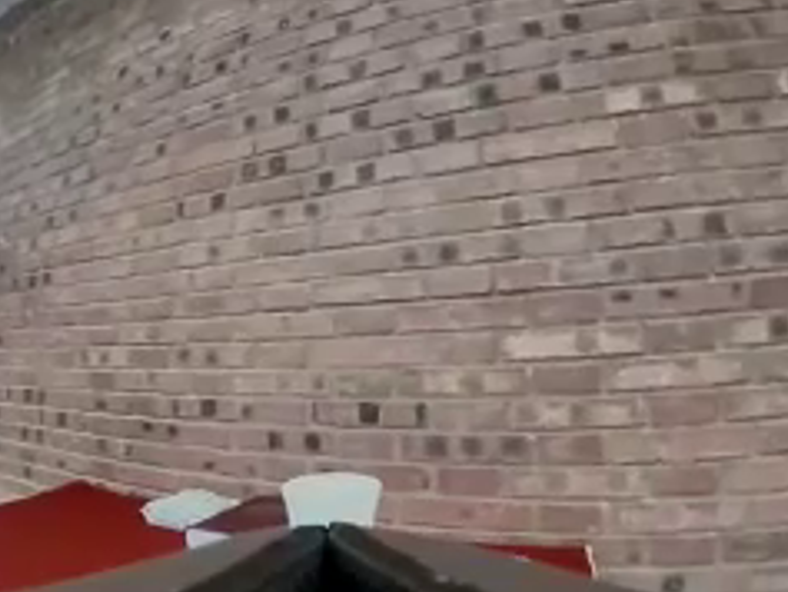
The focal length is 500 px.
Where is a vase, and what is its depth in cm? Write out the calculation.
Position in the image: (334, 500)
Edge pixels: (284, 498), (380, 498)
Apparent span = 380 - 284 = 96 px
Physical span: about 7.7 cm
Depth = focal length * physical span / apparent span = 500 * 7.7 / 96 = 40.1 cm
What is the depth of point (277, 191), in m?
1.058
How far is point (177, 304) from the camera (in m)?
1.145
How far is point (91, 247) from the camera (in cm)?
130.5
